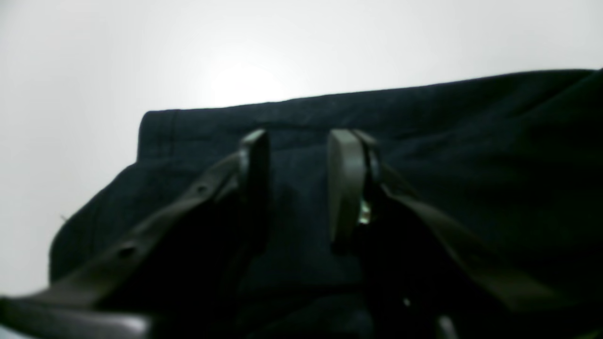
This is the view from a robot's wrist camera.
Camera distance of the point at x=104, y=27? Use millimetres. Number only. 248
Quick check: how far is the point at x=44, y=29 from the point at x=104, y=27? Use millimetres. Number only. 77
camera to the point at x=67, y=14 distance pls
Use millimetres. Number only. 267
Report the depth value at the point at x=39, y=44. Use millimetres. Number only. 252
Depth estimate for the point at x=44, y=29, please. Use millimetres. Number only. 261
